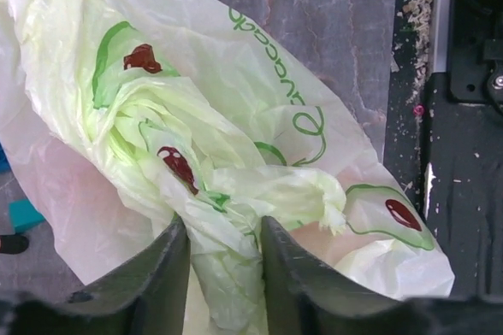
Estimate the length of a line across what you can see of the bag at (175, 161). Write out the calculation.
Real size ≈ 16.6 cm
Endpoints: (55, 242), (309, 73)
Size in the image = √((309 − 55)² + (242 − 73)²) = 305 px
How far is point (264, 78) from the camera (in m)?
0.20
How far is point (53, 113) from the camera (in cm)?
14.8
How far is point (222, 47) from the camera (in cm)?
19.3
